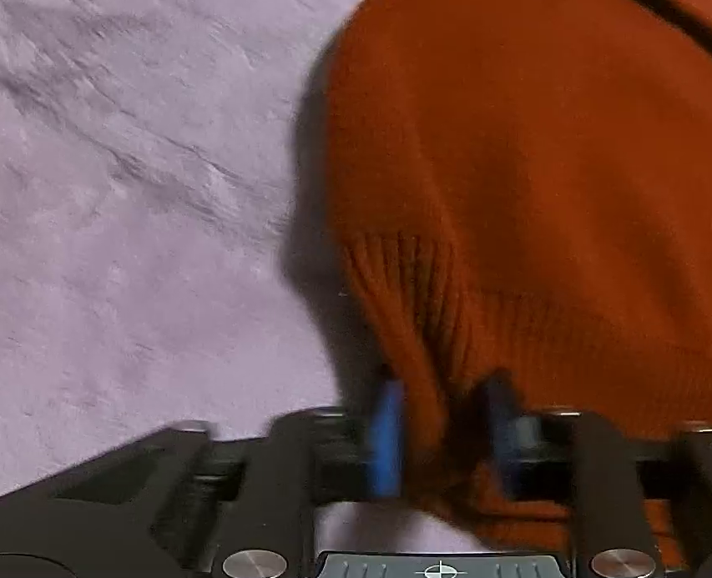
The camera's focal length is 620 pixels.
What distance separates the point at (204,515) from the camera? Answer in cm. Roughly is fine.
8cm

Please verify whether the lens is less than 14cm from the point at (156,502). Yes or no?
yes

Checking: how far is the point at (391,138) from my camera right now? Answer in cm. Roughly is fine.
17cm

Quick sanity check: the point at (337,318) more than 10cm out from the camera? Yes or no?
yes

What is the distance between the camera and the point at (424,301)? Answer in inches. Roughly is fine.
6in

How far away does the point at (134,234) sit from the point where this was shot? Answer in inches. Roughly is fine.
6in

